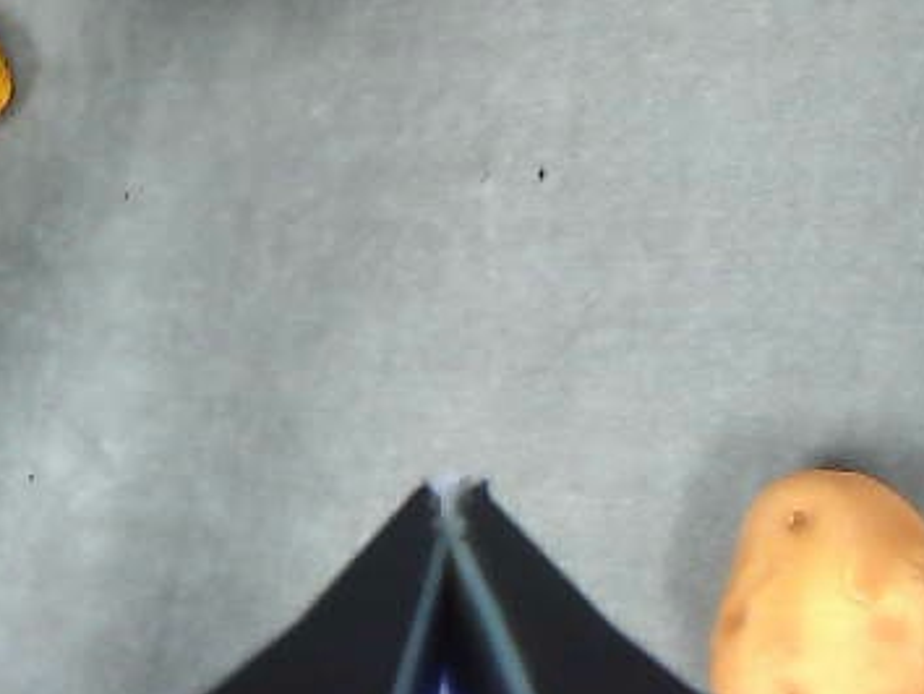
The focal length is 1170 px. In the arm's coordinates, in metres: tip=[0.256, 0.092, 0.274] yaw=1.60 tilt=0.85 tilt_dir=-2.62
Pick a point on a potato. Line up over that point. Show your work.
Potato: pixel (836, 637)
Where the gripper would land: (835, 635)
Error right in the image ≈ 0.000 m
Error up in the image ≈ 0.000 m
Image right, in the arm's axes = (cos(yaw), sin(yaw)) = (cos(1.60), sin(1.60)) = (-0.029, 1.000)
Image up, in the arm's axes = (-sin(yaw), cos(yaw)) = (-1.000, -0.029)
Move = error right × image right + error up × image up = 0.000 × (-0.029, 1.000) + 0.000 × (-1.000, -0.029) = (0.000, 0.000) m
Goal = tip + move = (0.256, 0.092) + (0.000, 0.000) = (0.256, 0.092) m
Length of the move = √(0.000² + 0.000²) = 0.000 m
Lined up before moving (within 0.02 m)? 0.000 < 0.02, so yes
